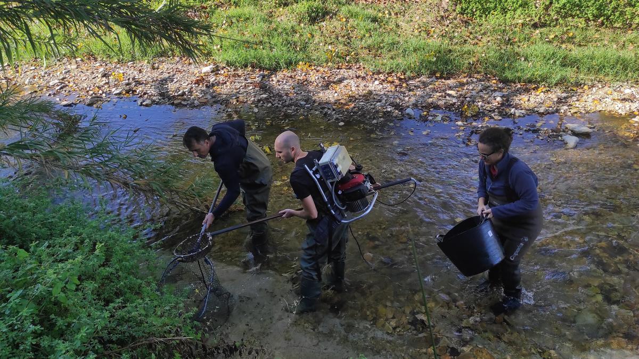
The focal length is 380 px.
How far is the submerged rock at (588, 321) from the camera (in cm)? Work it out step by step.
Opposite edges: (587, 309), (587, 335)
True size ≈ 23.4 cm
Size in the image = 335 − 309 = 26 px
Depth = focal length × true size / size in the image = 380 × 23.4 / 26 = 342.0 cm
